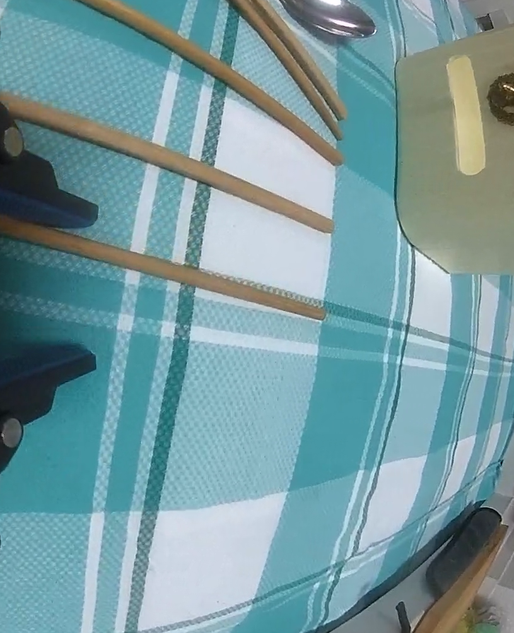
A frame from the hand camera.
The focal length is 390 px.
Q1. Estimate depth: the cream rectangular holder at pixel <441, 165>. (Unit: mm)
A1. 212

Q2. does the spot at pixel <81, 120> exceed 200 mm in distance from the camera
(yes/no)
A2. no

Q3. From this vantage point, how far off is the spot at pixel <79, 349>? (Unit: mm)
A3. 110

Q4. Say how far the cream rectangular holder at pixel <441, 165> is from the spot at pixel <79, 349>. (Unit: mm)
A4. 226

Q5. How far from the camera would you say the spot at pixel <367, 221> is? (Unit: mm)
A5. 216

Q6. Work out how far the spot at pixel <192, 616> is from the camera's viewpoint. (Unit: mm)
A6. 159

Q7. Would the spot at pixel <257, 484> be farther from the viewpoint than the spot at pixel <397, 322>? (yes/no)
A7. no

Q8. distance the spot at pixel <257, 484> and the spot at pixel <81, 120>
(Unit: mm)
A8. 172

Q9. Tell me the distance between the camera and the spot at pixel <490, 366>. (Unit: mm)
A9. 423

